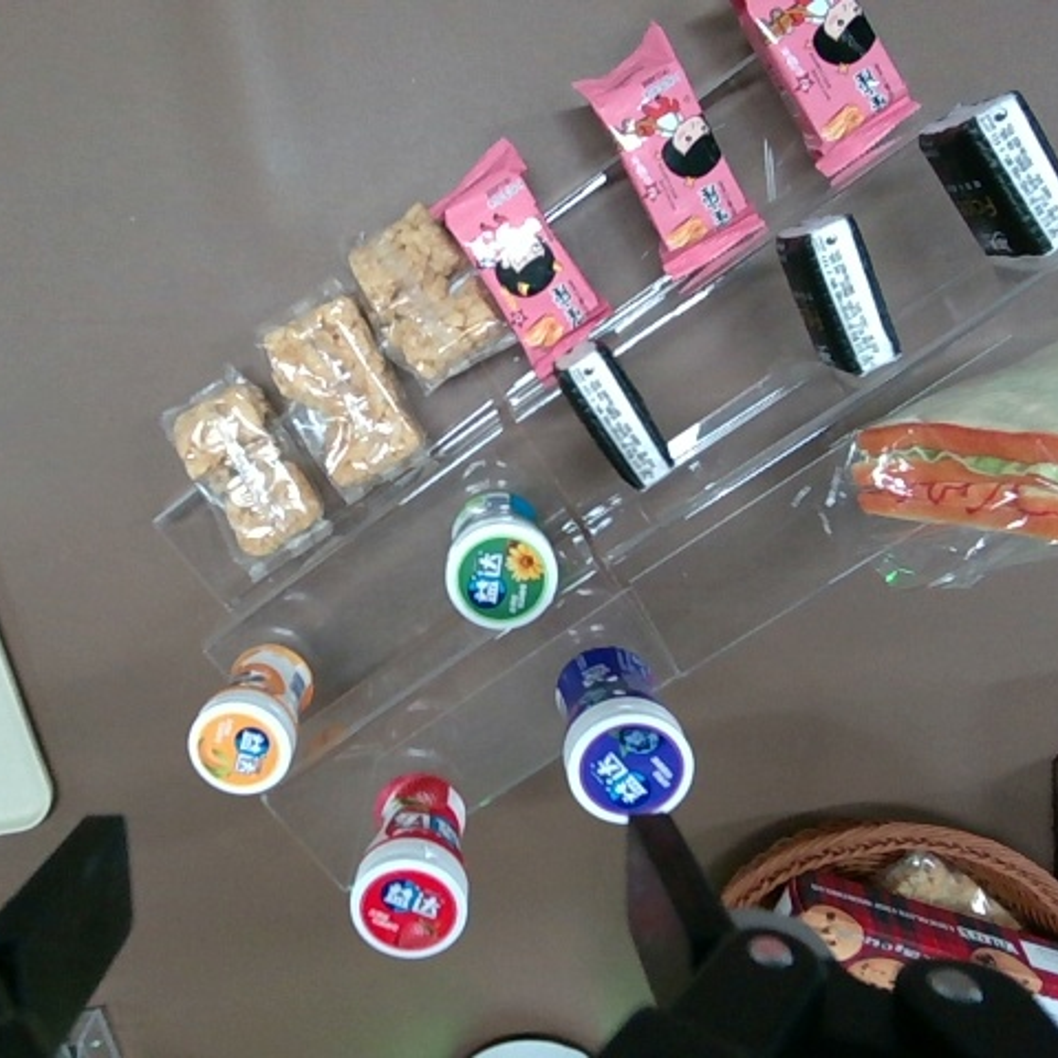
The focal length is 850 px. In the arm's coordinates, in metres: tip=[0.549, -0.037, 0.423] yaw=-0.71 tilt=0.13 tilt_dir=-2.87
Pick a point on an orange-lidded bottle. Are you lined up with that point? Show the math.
Orange-lidded bottle: pixel (245, 735)
Where the gripper would land: (475, 457)
Error right in the image ≈ -0.114 m
Error up in the image ≈ -0.119 m
Image right, in the arm's axes = (cos(yaw), sin(yaw)) = (cos(-0.71), sin(-0.71)) = (0.758, -0.652)
Image up, in the arm's axes = (-sin(yaw), cos(yaw)) = (0.652, 0.758)
Move = error right · image right + error up · image up = -0.114 · (0.758, -0.652) + (-0.119) · (0.652, 0.758) = (-0.164, -0.016) m
Goal = tip + move = (0.549, -0.037) + (-0.164, -0.016) = (0.385, -0.053) m
Distance to move = √((-0.164)² + (-0.016)²) = 0.165 m
Lined up (within 0.02 m)? 0.165 ≥ 0.02, so no
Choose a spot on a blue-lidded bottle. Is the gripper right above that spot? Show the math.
Blue-lidded bottle: pixel (622, 748)
Where the gripper would land: (475, 457)
Error right in the image ≈ 0.071 m
Error up in the image ≈ -0.092 m
Image right, in the arm's axes = (cos(yaw), sin(yaw)) = (cos(-0.71), sin(-0.71)) = (0.758, -0.652)
Image up, in the arm's axes = (-sin(yaw), cos(yaw)) = (0.652, 0.758)
Move = error right · image right + error up · image up = 0.071 · (0.758, -0.652) + (-0.092) · (0.652, 0.758) = (-0.006, -0.116) m
Goal = tip + move = (0.549, -0.037) + (-0.006, -0.116) = (0.543, -0.153) m
Distance to move = √((-0.006)² + (-0.116)²) = 0.116 m
Lined up (within 0.02 m)? 0.116 ≥ 0.02, so no
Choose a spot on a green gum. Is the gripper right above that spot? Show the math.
Green gum: pixel (501, 565)
Where the gripper would land: (475, 457)
Error right in the image ≈ 0.018 m
Error up in the image ≈ -0.028 m
Image right, in the arm's axes = (cos(yaw), sin(yaw)) = (cos(-0.71), sin(-0.71)) = (0.758, -0.652)
Image up, in the arm's axes = (-sin(yaw), cos(yaw)) = (0.652, 0.758)
Move = error right · image right + error up · image up = 0.018 · (0.758, -0.652) + (-0.028) · (0.652, 0.758) = (-0.005, -0.033) m
Goal = tip + move = (0.549, -0.037) + (-0.005, -0.033) = (0.544, -0.070) m
Distance to move = √((-0.005)² + (-0.033)²) = 0.033 m
Lined up (within 0.02 m)? 0.033 ≥ 0.02, so no
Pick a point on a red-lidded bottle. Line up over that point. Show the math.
Red-lidded bottle: pixel (411, 889)
Where the gripper would land: (475, 457)
Error right in the image ≈ -0.022 m
Error up in the image ≈ -0.164 m
Image right, in the arm's axes = (cos(yaw), sin(yaw)) = (cos(-0.71), sin(-0.71)) = (0.758, -0.652)
Image up, in the arm's axes = (-sin(yaw), cos(yaw)) = (0.652, 0.758)
Move = error right · image right + error up · image up = -0.022 · (0.758, -0.652) + (-0.164) · (0.652, 0.758) = (-0.124, -0.110) m
Goal = tip + move = (0.549, -0.037) + (-0.124, -0.110) = (0.425, -0.147) m
Distance to move = √((-0.124)² + (-0.110)²) = 0.166 m
Lined up before moving (within 0.02 m)? 0.166 ≥ 0.02, so no
